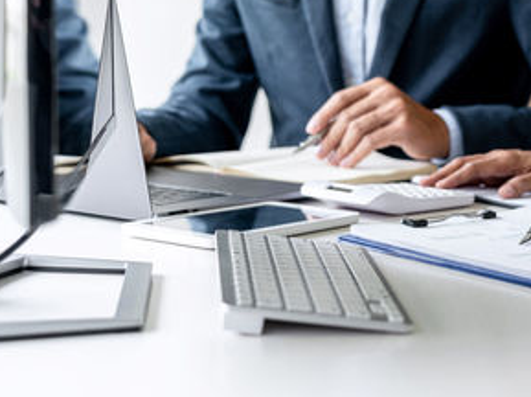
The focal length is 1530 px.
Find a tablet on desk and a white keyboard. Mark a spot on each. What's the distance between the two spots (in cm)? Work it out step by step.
Tablet on desk: at (241, 223), depth ≈ 117.2 cm
White keyboard: at (302, 285), depth ≈ 96.1 cm
Difference in the image plane ≈ 6.4 cm
Depth difference = 117.2 − 96.1 = 21.1 cm
Straight-line distance = √(difference in the image plane² + depth difference²) = √(6.4² + 21.1²) = 22.0 cm
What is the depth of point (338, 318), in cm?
91.4
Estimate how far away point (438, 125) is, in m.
1.628
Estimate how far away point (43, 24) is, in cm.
83.2
